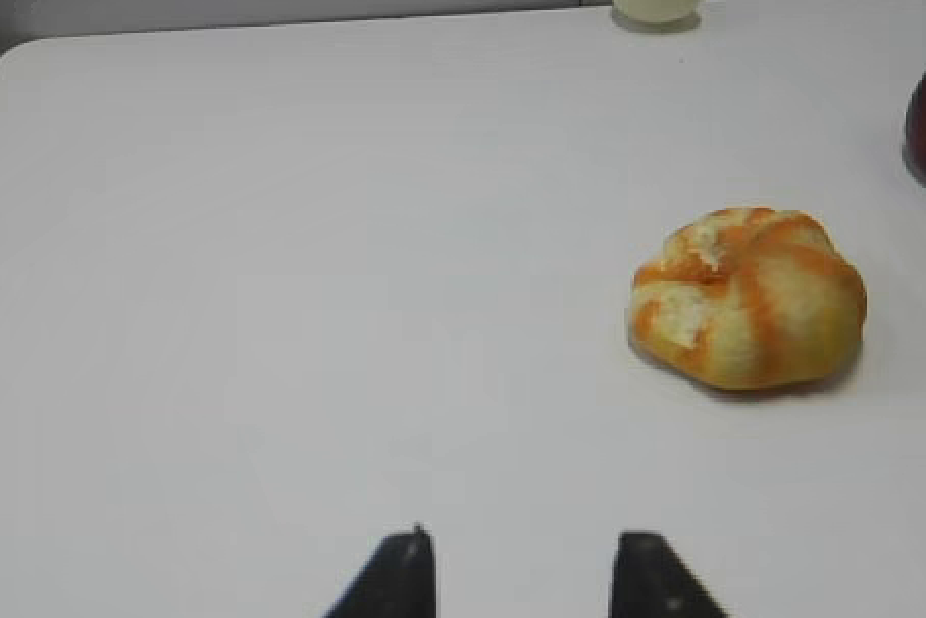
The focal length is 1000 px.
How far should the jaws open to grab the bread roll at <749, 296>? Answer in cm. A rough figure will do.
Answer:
9cm
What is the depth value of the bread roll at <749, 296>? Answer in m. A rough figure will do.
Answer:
0.40m
